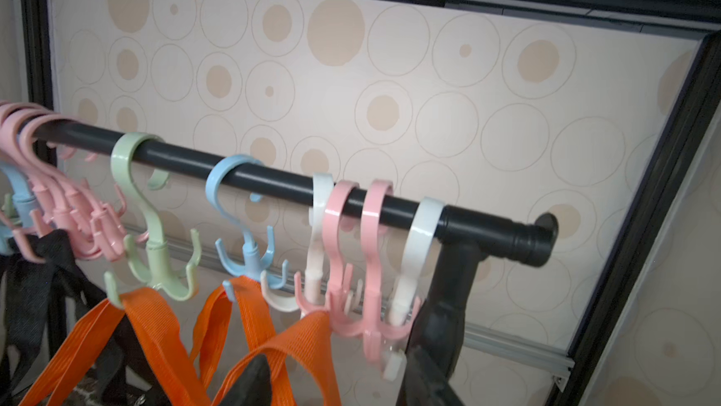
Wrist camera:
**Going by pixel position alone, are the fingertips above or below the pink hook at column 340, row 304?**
below

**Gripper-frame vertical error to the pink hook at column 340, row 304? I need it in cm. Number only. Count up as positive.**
-5.4

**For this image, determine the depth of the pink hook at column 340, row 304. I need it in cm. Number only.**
19.2

